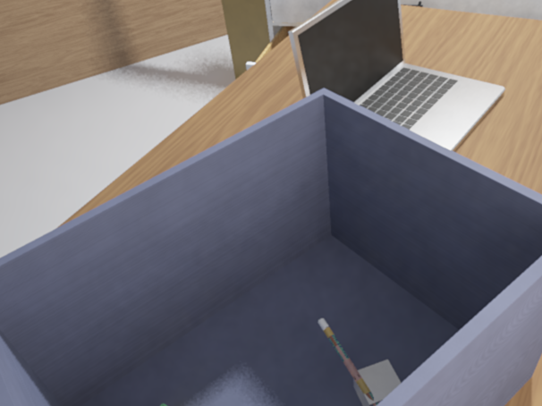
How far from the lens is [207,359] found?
22.81 inches

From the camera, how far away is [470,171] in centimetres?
44.0

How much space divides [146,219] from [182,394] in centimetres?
20.1

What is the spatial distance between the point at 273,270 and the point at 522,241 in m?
0.312

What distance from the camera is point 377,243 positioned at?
2.023 feet

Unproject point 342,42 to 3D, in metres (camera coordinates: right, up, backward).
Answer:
(0.118, 0.263, -0.846)

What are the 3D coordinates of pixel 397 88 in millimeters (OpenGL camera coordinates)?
(232, 211, -947)

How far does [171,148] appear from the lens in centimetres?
90.8

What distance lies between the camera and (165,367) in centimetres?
57.7

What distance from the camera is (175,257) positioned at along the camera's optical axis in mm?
537

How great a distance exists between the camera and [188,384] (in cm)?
55.9

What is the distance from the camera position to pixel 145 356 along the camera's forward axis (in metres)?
0.582

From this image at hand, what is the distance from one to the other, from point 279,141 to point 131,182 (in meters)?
0.381

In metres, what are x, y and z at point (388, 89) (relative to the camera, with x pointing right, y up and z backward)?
(0.216, 0.208, -0.946)

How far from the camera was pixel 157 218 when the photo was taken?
497 millimetres

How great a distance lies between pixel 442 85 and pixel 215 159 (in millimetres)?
588
